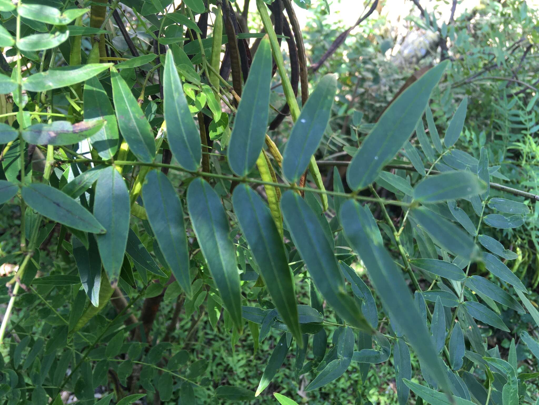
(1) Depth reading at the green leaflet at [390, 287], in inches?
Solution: 4.6 inches
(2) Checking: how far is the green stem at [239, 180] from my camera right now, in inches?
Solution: 5.3 inches
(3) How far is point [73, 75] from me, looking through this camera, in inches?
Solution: 5.6 inches
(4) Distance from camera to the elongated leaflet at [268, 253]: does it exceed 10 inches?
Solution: nope
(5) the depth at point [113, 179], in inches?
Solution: 5.6 inches
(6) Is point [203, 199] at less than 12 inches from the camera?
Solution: yep
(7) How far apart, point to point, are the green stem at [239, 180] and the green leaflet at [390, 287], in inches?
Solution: 2.1 inches
